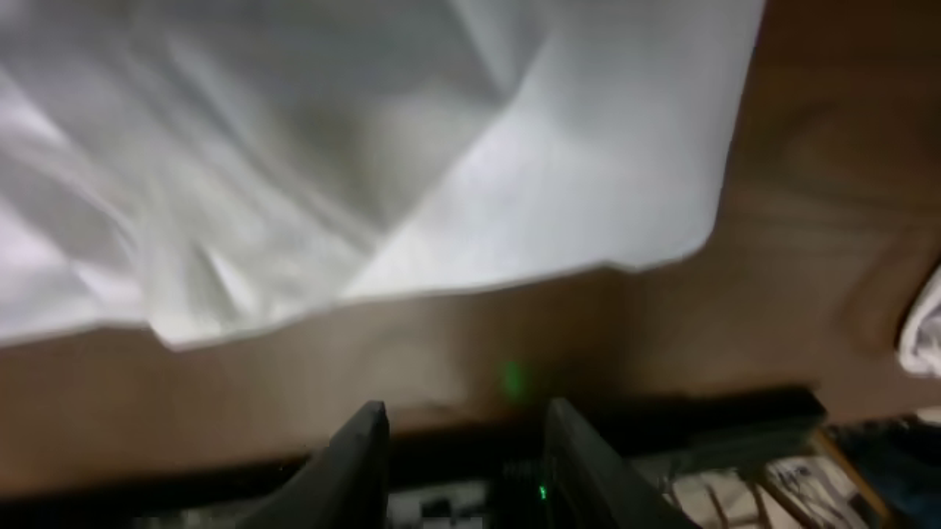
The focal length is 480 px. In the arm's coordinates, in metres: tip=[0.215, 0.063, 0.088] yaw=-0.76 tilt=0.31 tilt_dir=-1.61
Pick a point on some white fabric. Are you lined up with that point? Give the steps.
White fabric: pixel (283, 156)
Where the gripper would land: (409, 188)
Offset right in the image ≈ -0.041 m
Offset up in the image ≈ 0.017 m
Image right, in the arm's axes = (cos(yaw), sin(yaw)) = (cos(-0.76), sin(-0.76)) = (0.725, -0.689)
Image up, in the arm's axes = (-sin(yaw), cos(yaw)) = (0.689, 0.725)
Move = offset right * image right + offset up * image up = -0.041 * (0.725, -0.689) + 0.017 * (0.689, 0.725) = (-0.018, 0.041) m
Target = tip + move = (0.215, 0.063) + (-0.018, 0.041) = (0.197, 0.104) m
Distance to move = sqrt((-0.018)^2 + 0.041^2) = 0.045 m
Lined up (within 0.02 m)? 0.045 >= 0.02, so no
